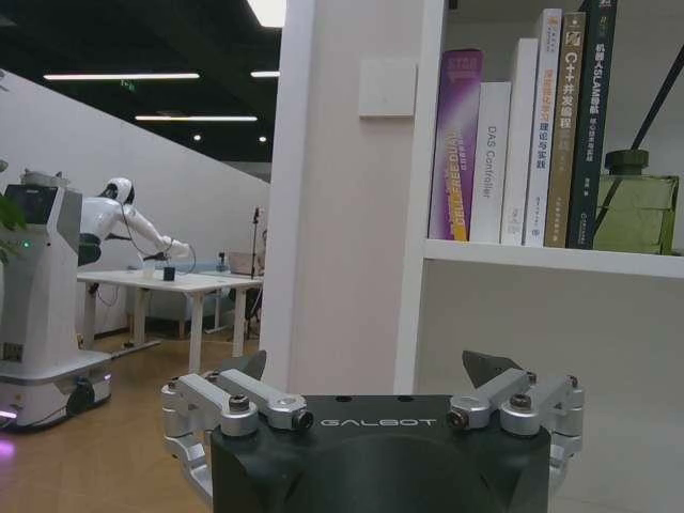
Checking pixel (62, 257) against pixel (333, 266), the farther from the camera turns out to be pixel (62, 257).
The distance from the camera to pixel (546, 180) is 40.9 centimeters.
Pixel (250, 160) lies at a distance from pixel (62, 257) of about 426.5 centimeters.
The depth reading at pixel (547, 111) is 40.8 centimeters.
